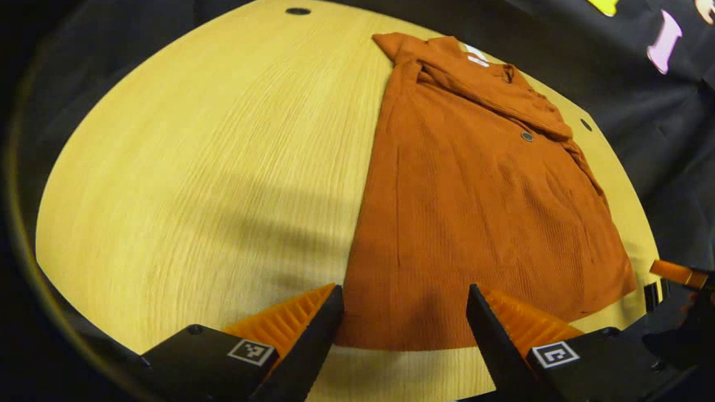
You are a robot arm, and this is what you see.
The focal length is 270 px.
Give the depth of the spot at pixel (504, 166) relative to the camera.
23.7 centimeters
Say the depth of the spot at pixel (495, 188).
21.7 centimeters
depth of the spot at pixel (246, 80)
22.2 centimeters
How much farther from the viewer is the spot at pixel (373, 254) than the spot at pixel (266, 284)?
2.3 centimeters
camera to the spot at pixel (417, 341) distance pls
13.8 centimeters
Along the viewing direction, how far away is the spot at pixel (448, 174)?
21.3 centimeters
